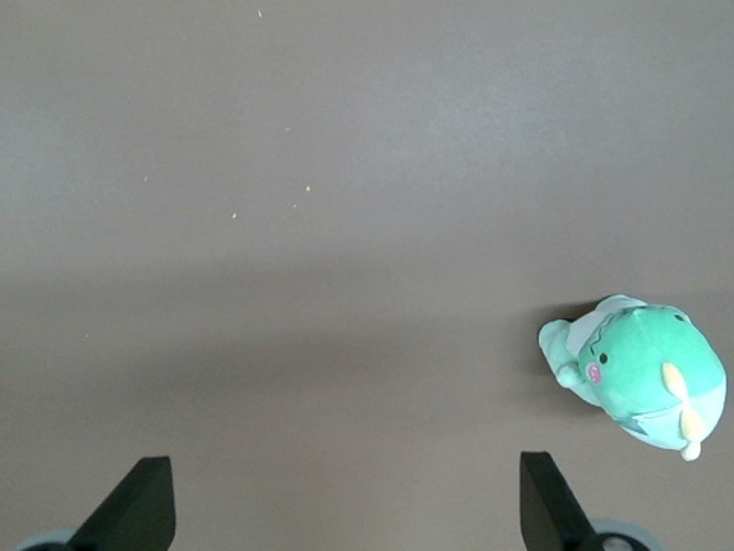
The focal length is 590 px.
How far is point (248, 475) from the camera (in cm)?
64.3
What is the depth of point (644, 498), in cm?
63.8
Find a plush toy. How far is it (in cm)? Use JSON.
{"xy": [634, 358], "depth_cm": 44.4}
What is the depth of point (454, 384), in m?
0.625
